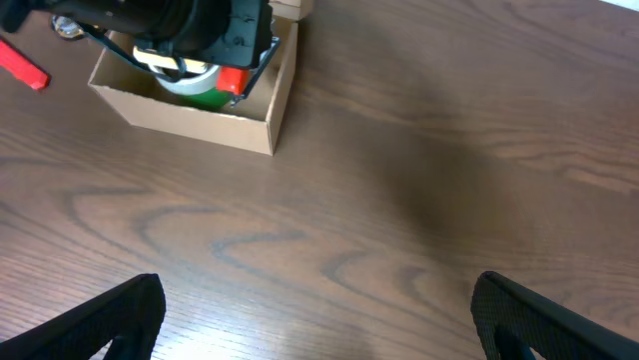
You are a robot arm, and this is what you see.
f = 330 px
Find the depth of the spot at 58,203. I need it in centimetres.
The camera is 38.6 centimetres from the spot at 58,203.

In the actual world, the spot at 108,217 is how far from the spot at 49,176 (centimetres)?
Around 9.2 centimetres.

Judging from the image, how far is the spot at 318,279 from the spot at 218,317 (centimetres)?
They're about 12.2 centimetres apart.

How far is the spot at 49,176 from where the picture was taken (centimetres)?
It's roughly 39.4 centimetres from the lens.

Please report the distance between the lens and the spot at 108,217. I need it in centimetres.
Estimated at 38.7 centimetres.

How far back from the lens is the spot at 318,279 (centimetres)?
Close to 38.9 centimetres.

Okay, the spot at 202,317 versus the spot at 430,215: which one's closer to the camera?
The closer one is the spot at 202,317.

